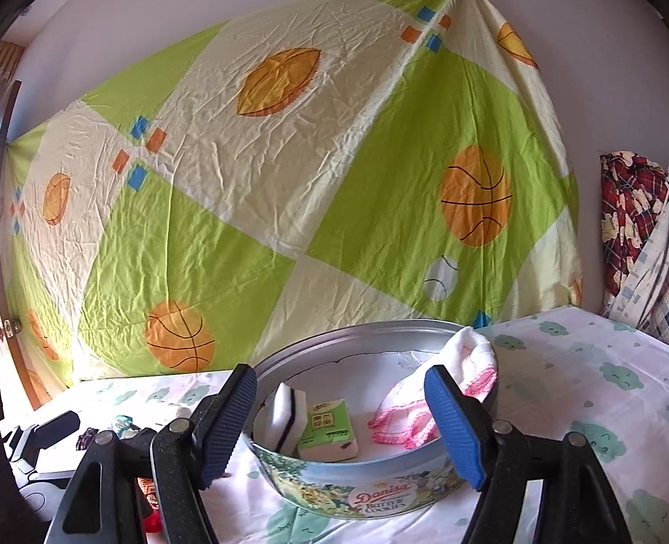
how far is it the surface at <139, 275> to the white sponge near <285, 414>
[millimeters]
383mm
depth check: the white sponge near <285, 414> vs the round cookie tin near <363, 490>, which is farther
the white sponge
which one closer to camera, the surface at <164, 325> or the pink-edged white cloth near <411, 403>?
the pink-edged white cloth near <411, 403>
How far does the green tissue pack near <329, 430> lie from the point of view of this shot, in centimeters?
22.3cm
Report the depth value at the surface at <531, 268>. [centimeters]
41.8cm
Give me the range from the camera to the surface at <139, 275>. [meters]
0.418m
